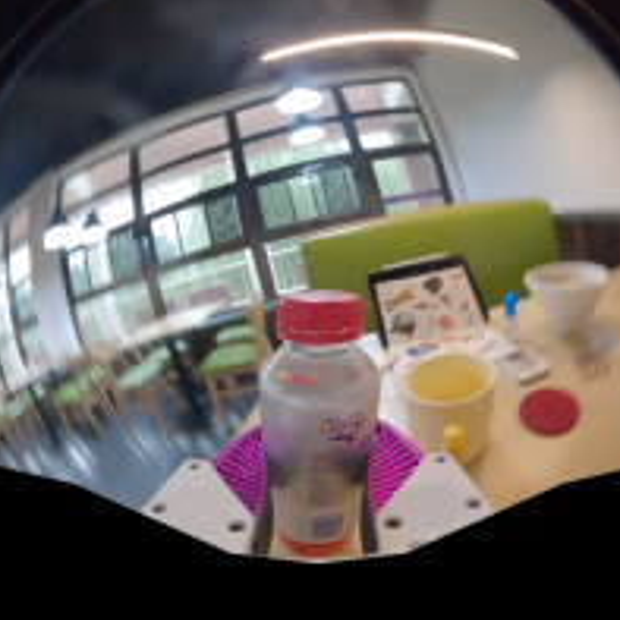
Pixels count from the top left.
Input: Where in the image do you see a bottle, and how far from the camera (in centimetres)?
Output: <319, 429>, 9 centimetres
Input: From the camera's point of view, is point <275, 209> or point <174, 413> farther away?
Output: point <275, 209>
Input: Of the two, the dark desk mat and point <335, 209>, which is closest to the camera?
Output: I can't tell, because I don't see any dark desk mat.
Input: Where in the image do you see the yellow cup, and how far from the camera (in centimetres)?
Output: <448, 394>, 26 centimetres
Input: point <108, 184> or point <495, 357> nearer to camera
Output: point <495, 357>
